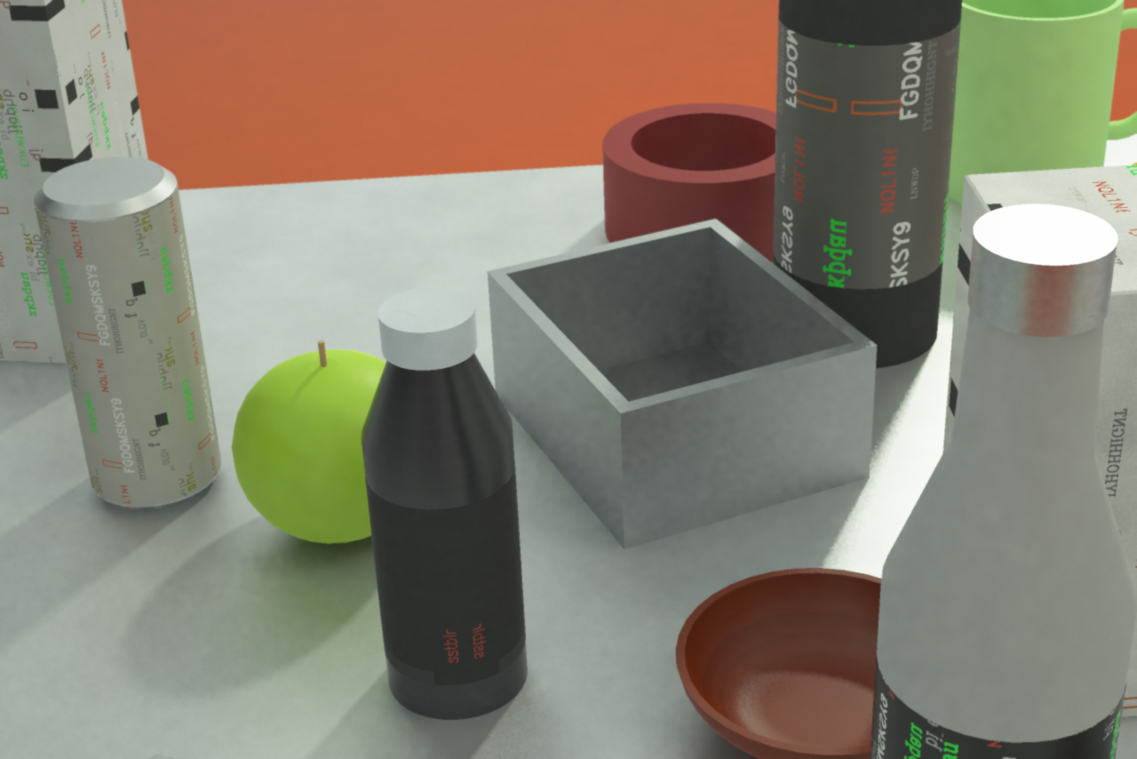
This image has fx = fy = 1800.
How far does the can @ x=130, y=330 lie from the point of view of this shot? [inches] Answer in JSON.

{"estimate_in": 27}

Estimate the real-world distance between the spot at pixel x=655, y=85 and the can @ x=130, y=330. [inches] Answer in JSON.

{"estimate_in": 88}

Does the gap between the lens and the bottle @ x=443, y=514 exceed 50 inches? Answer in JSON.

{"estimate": false}

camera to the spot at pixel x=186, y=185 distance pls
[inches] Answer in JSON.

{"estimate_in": 102}

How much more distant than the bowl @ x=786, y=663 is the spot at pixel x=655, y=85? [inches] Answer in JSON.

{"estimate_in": 88}

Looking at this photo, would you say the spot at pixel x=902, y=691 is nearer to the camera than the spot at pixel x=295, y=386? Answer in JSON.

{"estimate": true}

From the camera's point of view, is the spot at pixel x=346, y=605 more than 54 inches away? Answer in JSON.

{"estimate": false}

